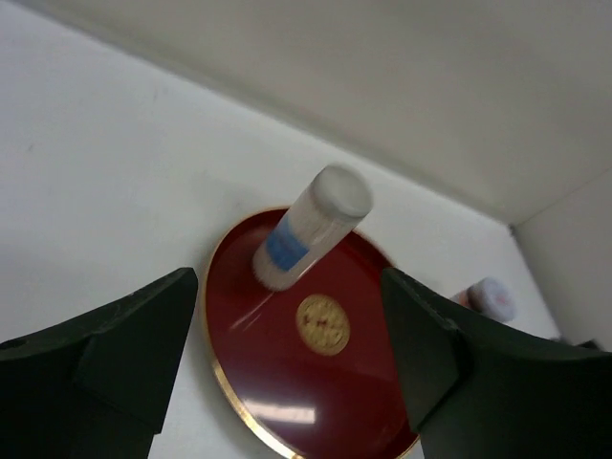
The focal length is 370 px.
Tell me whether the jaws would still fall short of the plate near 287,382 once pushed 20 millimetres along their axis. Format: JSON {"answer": true}
